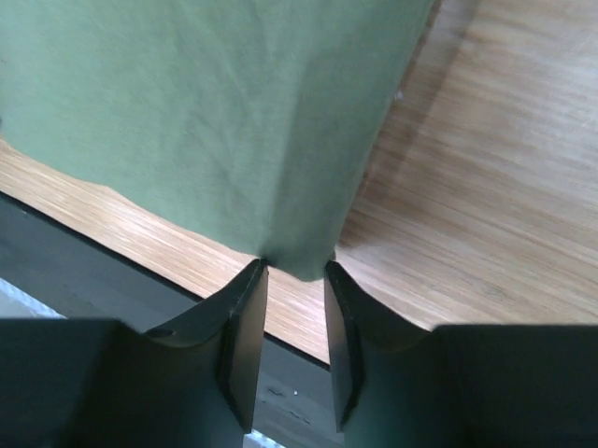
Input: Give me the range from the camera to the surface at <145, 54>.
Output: The surface at <145, 54> appears at a camera distance of 13.7 cm.
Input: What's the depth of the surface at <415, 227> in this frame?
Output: The depth of the surface at <415, 227> is 13.7 cm.
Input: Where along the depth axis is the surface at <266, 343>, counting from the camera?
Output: The range from the camera to the surface at <266, 343> is 21.4 cm.
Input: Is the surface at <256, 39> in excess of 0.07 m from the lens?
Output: yep
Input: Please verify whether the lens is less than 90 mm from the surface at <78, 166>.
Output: nope
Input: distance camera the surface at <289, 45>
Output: The z-distance from the camera to the surface at <289, 45> is 11.4 cm.
